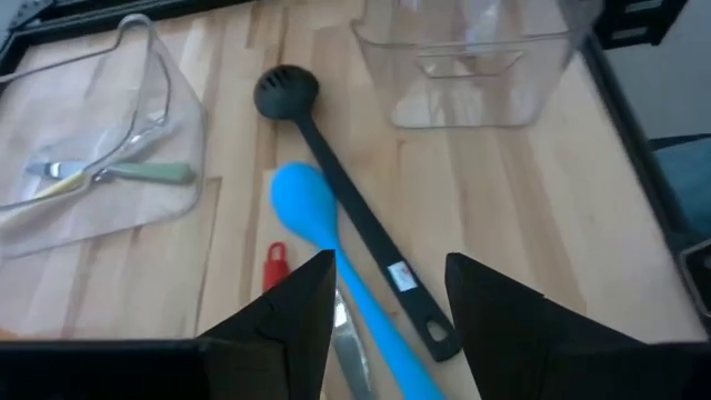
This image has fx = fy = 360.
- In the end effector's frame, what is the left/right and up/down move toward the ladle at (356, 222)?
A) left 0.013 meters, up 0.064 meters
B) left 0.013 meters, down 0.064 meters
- B) left 0.013 meters, down 0.064 meters
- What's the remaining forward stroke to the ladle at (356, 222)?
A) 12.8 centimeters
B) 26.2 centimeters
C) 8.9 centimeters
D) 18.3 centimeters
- D) 18.3 centimeters
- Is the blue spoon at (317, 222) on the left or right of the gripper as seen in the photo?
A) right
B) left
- B) left
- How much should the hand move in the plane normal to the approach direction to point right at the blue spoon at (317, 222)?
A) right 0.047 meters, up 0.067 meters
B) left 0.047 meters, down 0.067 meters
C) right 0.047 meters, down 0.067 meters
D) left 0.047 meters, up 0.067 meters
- B) left 0.047 meters, down 0.067 meters
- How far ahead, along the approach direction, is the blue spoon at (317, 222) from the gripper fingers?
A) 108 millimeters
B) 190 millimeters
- B) 190 millimeters
